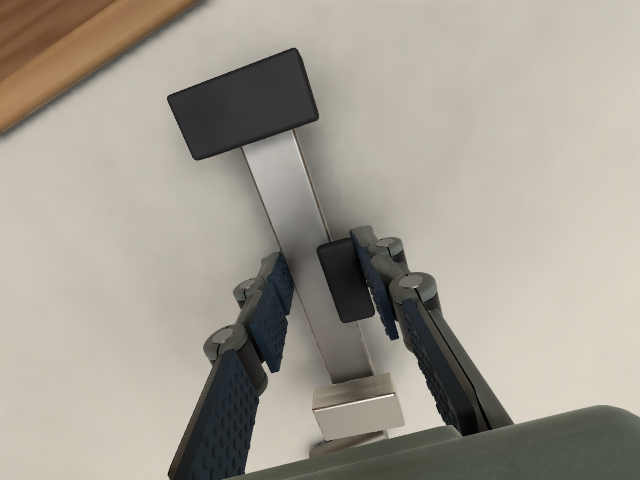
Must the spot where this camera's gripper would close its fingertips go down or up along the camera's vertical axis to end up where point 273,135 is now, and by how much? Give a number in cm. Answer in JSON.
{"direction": "up", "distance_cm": 6.6}

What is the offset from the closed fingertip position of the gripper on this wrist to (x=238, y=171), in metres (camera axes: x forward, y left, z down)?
(0.024, 0.051, -0.060)

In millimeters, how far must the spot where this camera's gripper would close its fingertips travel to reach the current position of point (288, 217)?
36

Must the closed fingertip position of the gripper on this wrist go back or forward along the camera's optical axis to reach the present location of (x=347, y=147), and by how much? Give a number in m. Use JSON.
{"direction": "forward", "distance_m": 0.020}

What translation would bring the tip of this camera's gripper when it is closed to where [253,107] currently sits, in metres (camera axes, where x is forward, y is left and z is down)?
(-0.040, 0.029, -0.072)

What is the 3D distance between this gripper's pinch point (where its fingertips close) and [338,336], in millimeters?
53

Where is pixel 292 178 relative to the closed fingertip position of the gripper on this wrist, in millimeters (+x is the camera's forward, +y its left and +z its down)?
(-4, 16, -50)

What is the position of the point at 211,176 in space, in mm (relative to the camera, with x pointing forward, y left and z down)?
(194, 67, -39)

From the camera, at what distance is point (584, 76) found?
179mm

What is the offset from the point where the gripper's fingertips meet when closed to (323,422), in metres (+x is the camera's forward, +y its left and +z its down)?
(0.024, -0.001, 0.094)

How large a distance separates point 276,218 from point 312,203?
22 mm

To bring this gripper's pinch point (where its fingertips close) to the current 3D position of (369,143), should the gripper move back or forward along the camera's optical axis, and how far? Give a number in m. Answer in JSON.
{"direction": "forward", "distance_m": 0.020}

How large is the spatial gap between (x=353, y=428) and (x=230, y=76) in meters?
0.202

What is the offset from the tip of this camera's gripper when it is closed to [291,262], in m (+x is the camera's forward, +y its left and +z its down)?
(0.013, 0.018, -0.005)

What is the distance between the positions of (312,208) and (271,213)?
2.3 centimetres

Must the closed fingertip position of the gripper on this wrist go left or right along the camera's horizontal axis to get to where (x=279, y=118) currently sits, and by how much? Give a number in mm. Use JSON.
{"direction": "left", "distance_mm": 18}

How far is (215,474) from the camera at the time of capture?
0.077m

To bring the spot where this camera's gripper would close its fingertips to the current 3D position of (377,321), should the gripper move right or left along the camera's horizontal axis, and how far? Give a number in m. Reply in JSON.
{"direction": "right", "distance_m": 0.041}

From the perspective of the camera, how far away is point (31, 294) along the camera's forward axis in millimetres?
218

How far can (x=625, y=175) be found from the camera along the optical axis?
0.198 meters
